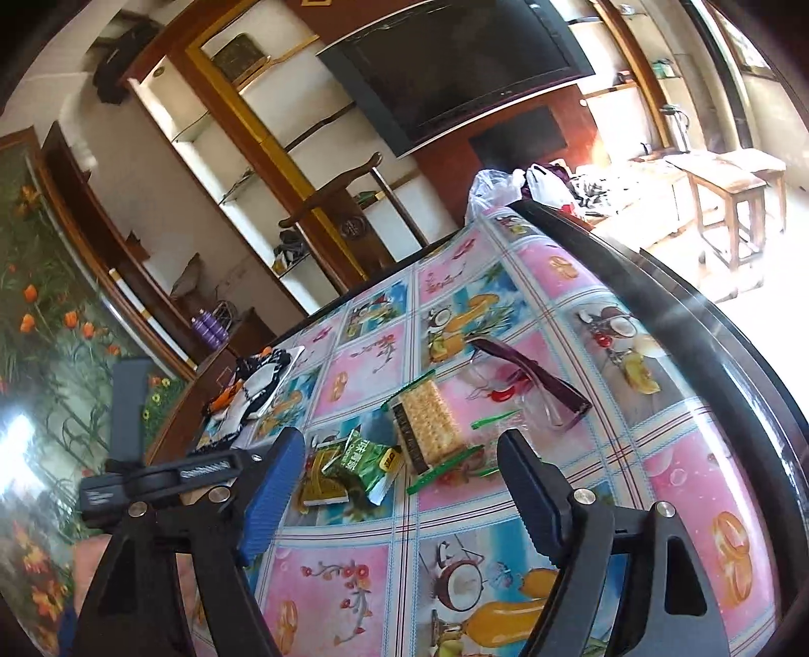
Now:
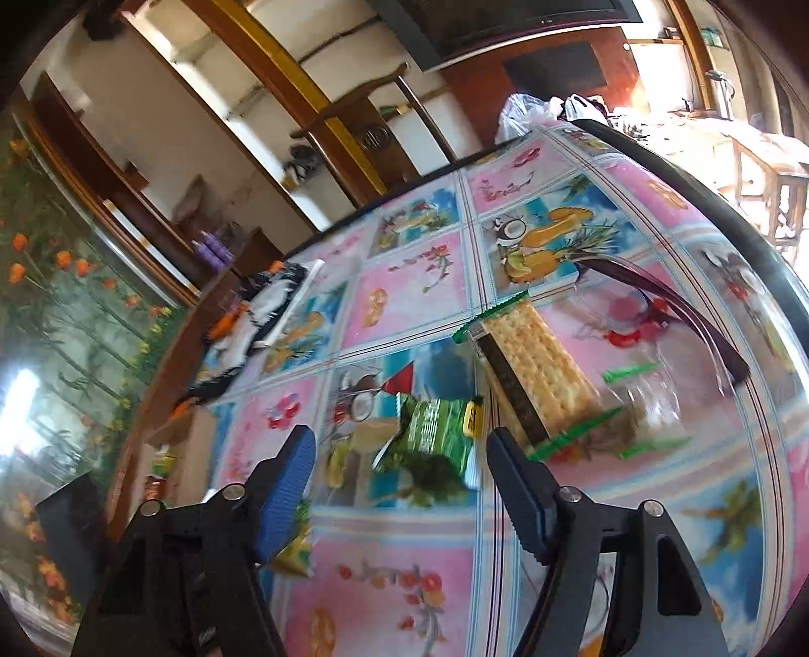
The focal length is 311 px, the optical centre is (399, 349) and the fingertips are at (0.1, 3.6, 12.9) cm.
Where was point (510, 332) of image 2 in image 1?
[415, 401]
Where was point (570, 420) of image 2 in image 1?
[444, 455]
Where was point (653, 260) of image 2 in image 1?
[534, 329]
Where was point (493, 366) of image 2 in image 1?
[400, 424]
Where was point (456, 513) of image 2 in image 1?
[378, 522]
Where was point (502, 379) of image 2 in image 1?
[405, 432]
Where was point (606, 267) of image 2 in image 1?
[486, 346]
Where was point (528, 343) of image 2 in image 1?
[424, 407]
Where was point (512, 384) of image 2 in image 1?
[410, 435]
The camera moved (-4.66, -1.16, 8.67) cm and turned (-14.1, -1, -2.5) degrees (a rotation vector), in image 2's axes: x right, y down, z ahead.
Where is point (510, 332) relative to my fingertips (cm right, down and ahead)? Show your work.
In image 1: (415, 401)
Lens distortion: small
Corrected for the turn = (415, 401) rotated by (14.1, 1, 2.5) degrees = (420, 325)
Shift in x = 420 - 510 = -90 px
Pixels from centre = 420 - 399 = 21 px
Depth = (focal length * move right - pixels from centre * move ahead) / shift = (311 * (-4.66) - 21 * 8.67) / (-90) = (-1449.26 - 182.07) / (-90) = -1631.33 / (-90) = 18.1 cm
Right of the camera: about 6.8 cm
Down from the camera: about -1.0 cm
From the fingertips = (right, down, depth) - fingertips = (6.8, -1.0, 18.1) - (0.1, 3.6, 12.9) = (6.7, -4.6, 5.2) cm
Would closing now pinch that exact spot? no
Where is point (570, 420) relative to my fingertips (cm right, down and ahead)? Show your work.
In image 1: (444, 455)
Lens distortion: too large to triangulate
Estimated depth: about 12.7 cm
Right of the camera: about 8.0 cm
Down from the camera: about 3.3 cm
From the fingertips = (right, down, depth) - fingertips = (8.0, 3.3, 12.7) - (0.1, 3.6, 12.9) = (7.9, -0.3, -0.2) cm
Would closing now pinch that exact spot? no
